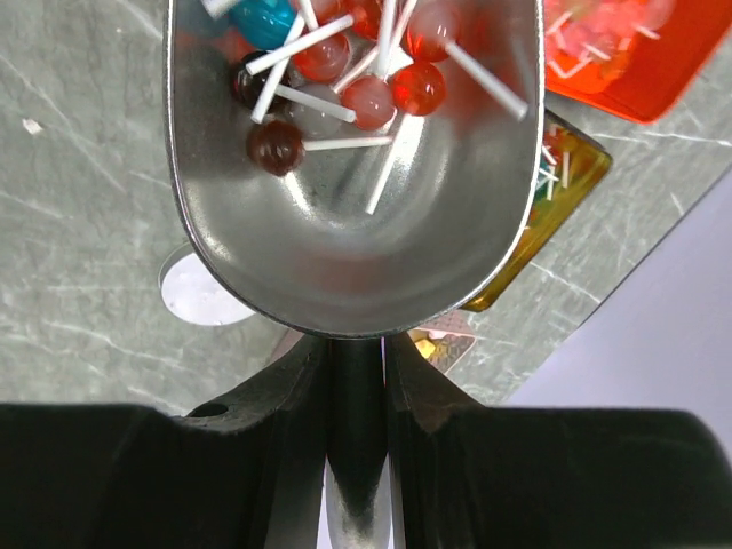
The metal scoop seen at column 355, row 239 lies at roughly 120 mm from the camera.
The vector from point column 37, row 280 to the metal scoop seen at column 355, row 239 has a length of 278 mm.
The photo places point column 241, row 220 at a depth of 108 mm.
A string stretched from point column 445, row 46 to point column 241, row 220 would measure 64 mm.
